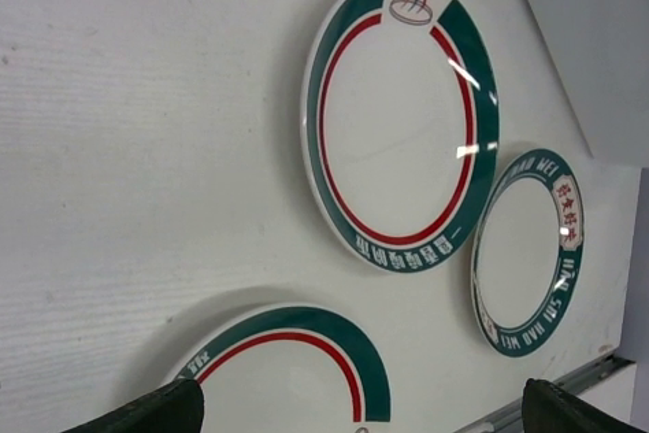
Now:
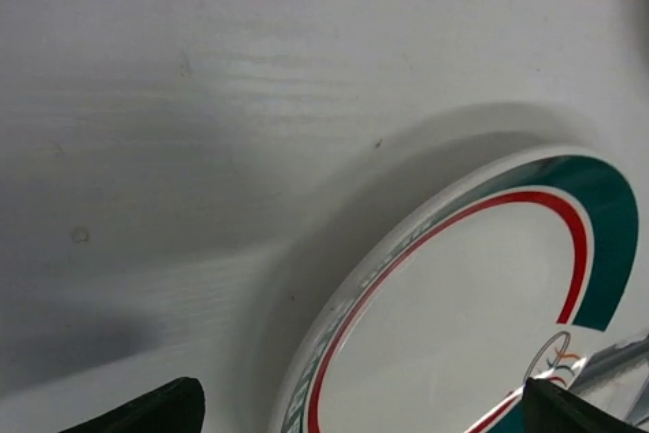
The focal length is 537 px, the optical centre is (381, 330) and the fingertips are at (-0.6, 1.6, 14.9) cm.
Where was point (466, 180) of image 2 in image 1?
[224, 325]
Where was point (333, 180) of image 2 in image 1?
[145, 343]
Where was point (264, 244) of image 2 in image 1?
[107, 390]
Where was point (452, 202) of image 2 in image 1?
[216, 339]
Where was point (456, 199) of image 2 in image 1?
[218, 337]
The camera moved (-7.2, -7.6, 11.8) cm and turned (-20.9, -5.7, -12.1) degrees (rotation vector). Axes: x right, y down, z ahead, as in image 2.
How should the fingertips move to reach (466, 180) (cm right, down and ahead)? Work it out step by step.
Same point in image 1: (224, 325)
Lens distortion: small
With the camera's turn undone = (224, 325) rotated by (20.9, 5.7, 12.1) degrees = (296, 93)
Disparity in x = 296 - 466 = -170 px
Pixels from centre = 296 - 381 = -85 px
Depth = (focal length × move right - pixels from centre × move ahead) / disparity = (537 × (-7.2) - (-85) × 11.8) / (-170) = (-3866.4 - (-1003)) / (-170) = -2863.4 / (-170) = 16.8 cm
Right of the camera = (x - centre x) × depth / focal length = (466 - 381) × 16.8 / 537 = 2.7 cm
Down from the camera = (y - centre y) × depth / focal length = (180 - 330) × 16.8 / 537 = -4.7 cm
Offset = (right, down, depth) - fingertips = (2.7, -4.7, 16.8) - (-0.6, 1.6, 14.9) = (3.3, -6.3, 1.9) cm
If I closed now, would that point be between the fingertips? no
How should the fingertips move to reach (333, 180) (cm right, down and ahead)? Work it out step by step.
Same point in image 1: (145, 343)
Lens distortion: small
With the camera's turn undone = (145, 343) rotated by (20.9, 5.7, 12.1) degrees = (215, 97)
Disparity in x = 215 - 333 = -118 px
Pixels from centre = 215 - 381 = -166 px
Depth = (focal length × move right - pixels from centre × move ahead) / disparity = (537 × (-7.2) - (-166) × 11.8) / (-118) = (-3866.4 - (-1958.8)) / (-118) = -1907.6 / (-118) = 16.2 cm
Right of the camera = (x - centre x) × depth / focal length = (333 - 381) × 16.2 / 537 = -1.4 cm
Down from the camera = (y - centre y) × depth / focal length = (180 - 330) × 16.2 / 537 = -4.5 cm
Offset = (right, down, depth) - fingertips = (-1.4, -4.5, 16.2) - (-0.6, 1.6, 14.9) = (-0.8, -6.1, 1.3) cm
If I closed now, would that point be between the fingertips? no
